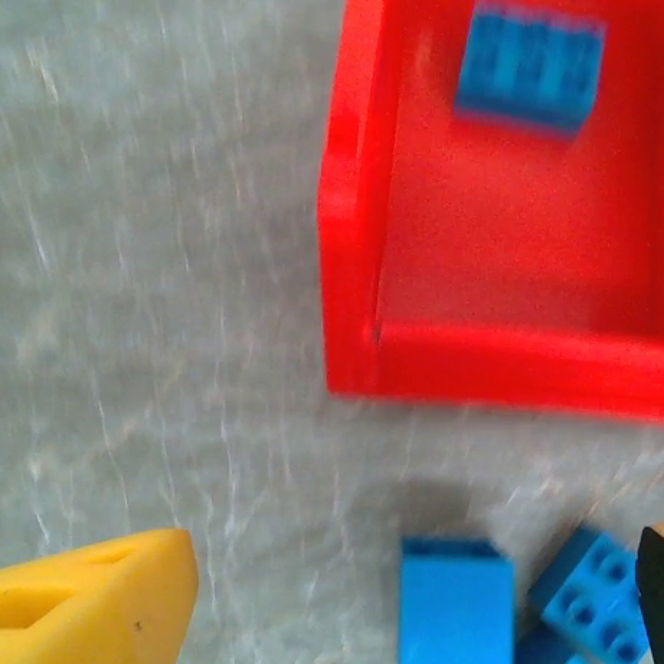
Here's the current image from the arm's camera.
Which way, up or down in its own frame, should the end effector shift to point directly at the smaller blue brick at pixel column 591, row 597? down
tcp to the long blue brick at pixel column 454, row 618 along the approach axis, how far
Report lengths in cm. 4.1 cm
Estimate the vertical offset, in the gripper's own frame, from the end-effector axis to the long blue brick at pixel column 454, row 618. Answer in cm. down: 6.6 cm
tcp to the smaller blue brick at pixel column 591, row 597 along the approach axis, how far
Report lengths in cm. 5.2 cm
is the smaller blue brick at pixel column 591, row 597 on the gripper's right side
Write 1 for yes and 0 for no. 1
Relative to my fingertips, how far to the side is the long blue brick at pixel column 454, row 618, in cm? right: 1.3 cm
